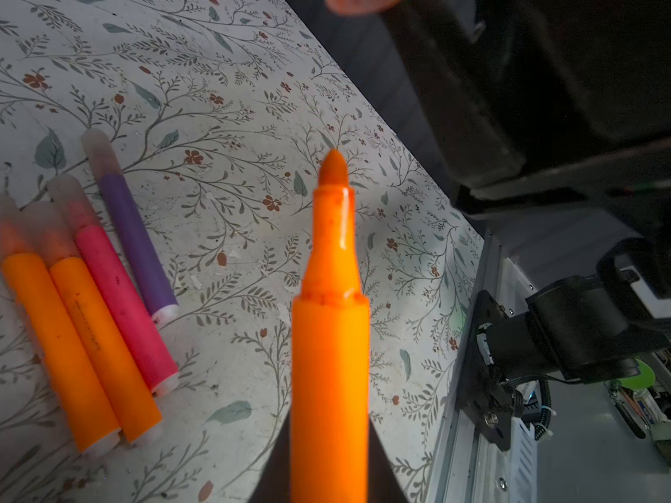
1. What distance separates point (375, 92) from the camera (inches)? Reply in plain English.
The camera is separated from point (375, 92) by 23.3 in.
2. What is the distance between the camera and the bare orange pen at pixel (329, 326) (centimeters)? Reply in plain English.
From the viewpoint of this photo, the bare orange pen at pixel (329, 326) is 5.0 cm away.
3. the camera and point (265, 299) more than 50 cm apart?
No
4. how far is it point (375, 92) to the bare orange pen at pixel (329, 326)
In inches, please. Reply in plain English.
Measured point to point, point (375, 92) and the bare orange pen at pixel (329, 326) are 25.1 in apart.
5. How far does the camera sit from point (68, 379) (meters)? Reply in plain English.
The range from the camera to point (68, 379) is 0.123 m.
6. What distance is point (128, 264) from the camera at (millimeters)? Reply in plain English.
The distance from the camera to point (128, 264) is 169 mm.
